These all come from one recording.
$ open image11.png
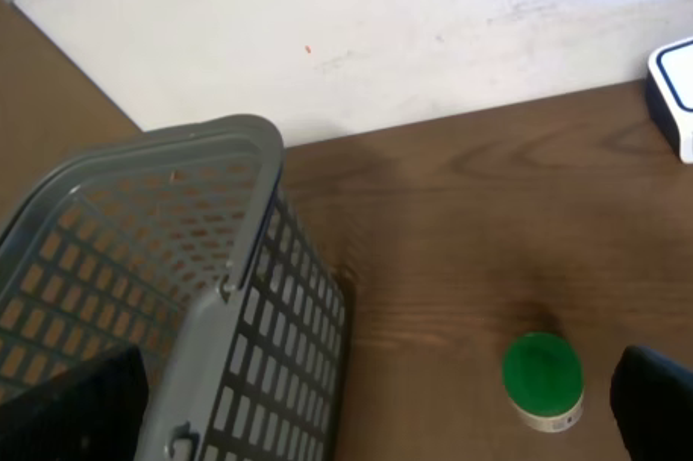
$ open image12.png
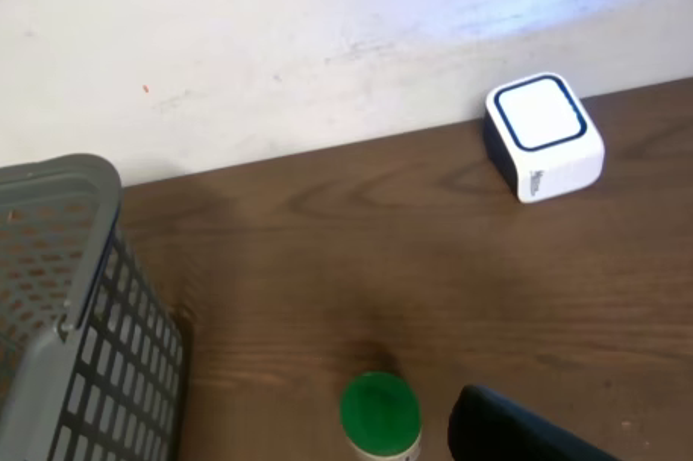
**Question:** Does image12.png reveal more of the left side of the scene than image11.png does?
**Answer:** No

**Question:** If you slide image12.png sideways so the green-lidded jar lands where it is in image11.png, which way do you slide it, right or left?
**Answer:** Right

